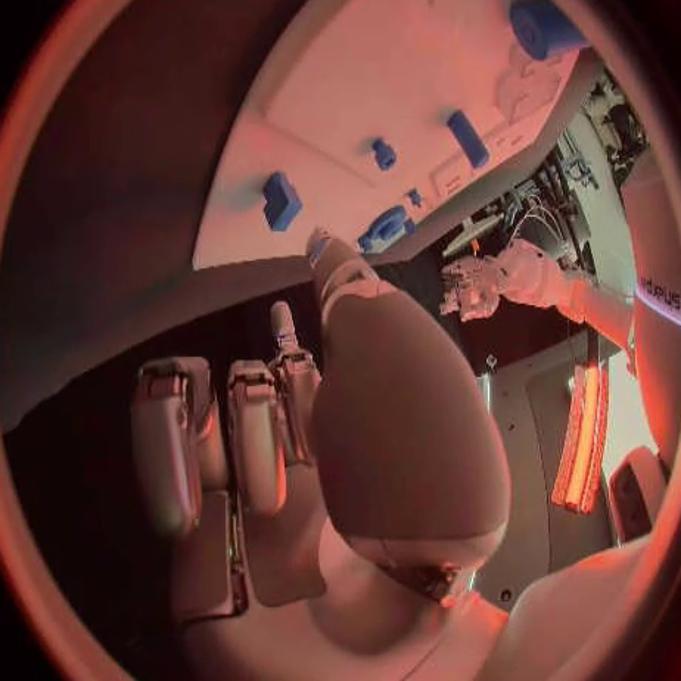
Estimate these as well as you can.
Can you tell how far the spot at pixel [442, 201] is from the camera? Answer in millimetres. 307
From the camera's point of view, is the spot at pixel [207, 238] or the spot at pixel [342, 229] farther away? spot at pixel [342, 229]
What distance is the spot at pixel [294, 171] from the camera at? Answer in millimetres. 109
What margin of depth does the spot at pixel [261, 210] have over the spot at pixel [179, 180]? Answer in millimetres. 55
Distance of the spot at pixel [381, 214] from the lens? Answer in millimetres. 244
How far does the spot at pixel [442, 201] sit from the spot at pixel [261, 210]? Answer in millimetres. 334
